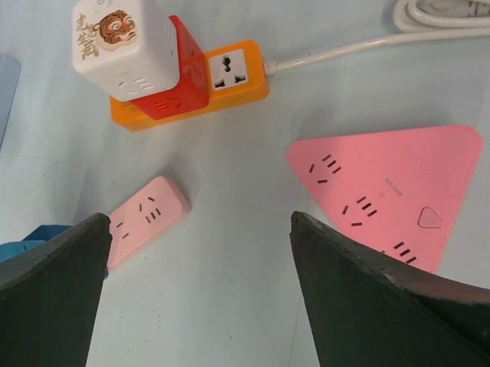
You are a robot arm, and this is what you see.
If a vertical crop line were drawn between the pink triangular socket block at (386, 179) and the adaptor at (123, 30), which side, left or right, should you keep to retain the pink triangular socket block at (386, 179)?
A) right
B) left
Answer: A) right
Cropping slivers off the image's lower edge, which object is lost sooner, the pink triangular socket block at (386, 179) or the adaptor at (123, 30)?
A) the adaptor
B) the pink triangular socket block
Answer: B) the pink triangular socket block
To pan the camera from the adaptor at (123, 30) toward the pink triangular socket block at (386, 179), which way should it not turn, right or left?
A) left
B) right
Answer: A) left
